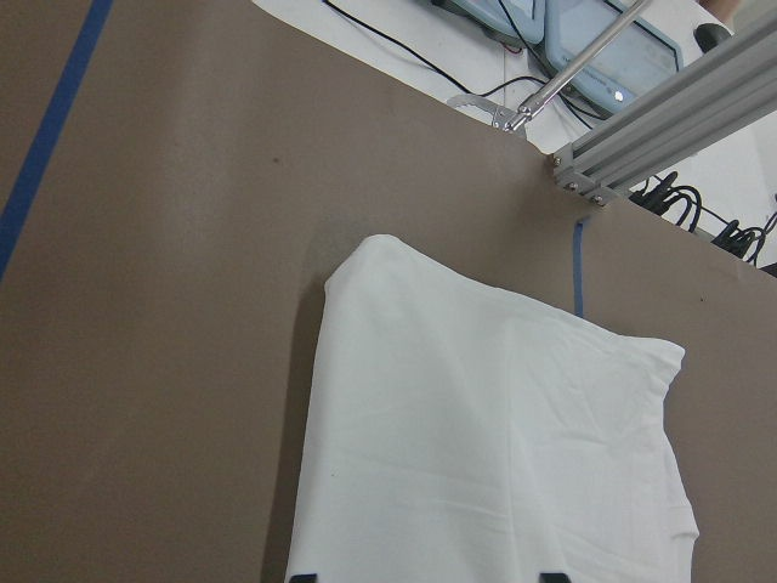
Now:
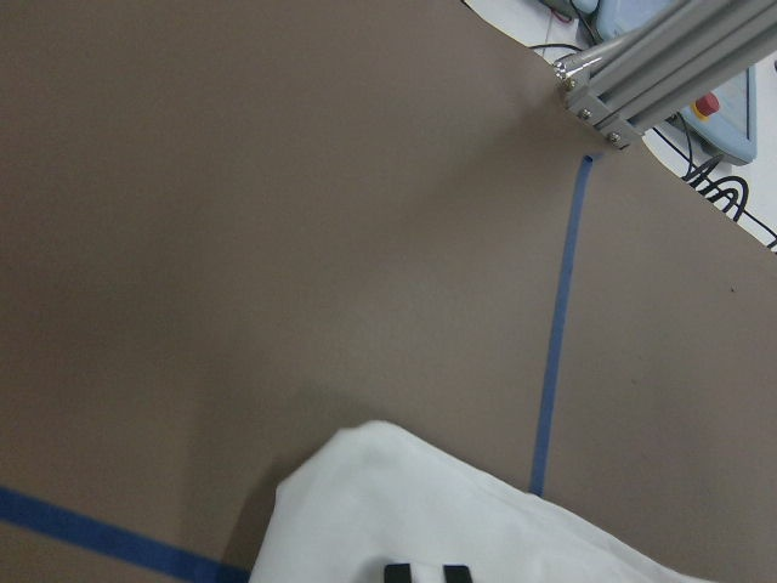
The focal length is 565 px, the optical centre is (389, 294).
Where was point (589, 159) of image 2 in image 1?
[580, 225]
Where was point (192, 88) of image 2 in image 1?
[278, 283]
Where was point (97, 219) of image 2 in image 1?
[246, 433]
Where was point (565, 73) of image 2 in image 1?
[547, 146]
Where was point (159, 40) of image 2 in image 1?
[242, 247]
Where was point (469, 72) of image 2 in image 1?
[475, 176]
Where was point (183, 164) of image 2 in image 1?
[292, 357]
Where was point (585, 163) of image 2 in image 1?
[577, 229]
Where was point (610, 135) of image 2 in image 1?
[593, 198]
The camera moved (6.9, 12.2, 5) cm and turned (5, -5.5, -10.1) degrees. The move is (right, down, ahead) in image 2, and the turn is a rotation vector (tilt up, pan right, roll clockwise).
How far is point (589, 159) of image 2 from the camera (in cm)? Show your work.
Match in image 1: (580, 225)
Lens distortion: small
With the camera's turn undone = (580, 225) rotated by (-5, 5.5, 10.1) degrees = (647, 313)
Parallax in y = 313 - 159 = 154 px
Pixels from centre = 313 - 294 = 19 px
Depth = (focal length * move down - pixels from centre * move ahead) / parallax = (565 * 12.2 - 19 * 5) / 154 = (6893 - 95) / 154 = 6798 / 154 = 44.1 cm
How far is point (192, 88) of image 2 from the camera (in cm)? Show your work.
Match in image 1: (278, 283)
Lens distortion: small
With the camera's turn undone = (278, 283) rotated by (-5, 5.5, 10.1) degrees = (332, 318)
Parallax in y = 318 - 88 = 230 px
Pixels from centre = 318 - 294 = 24 px
Depth = (focal length * move down - pixels from centre * move ahead) / parallax = (565 * 12.2 - 24 * 5) / 230 = (6893 - 120) / 230 = 6773 / 230 = 29.4 cm
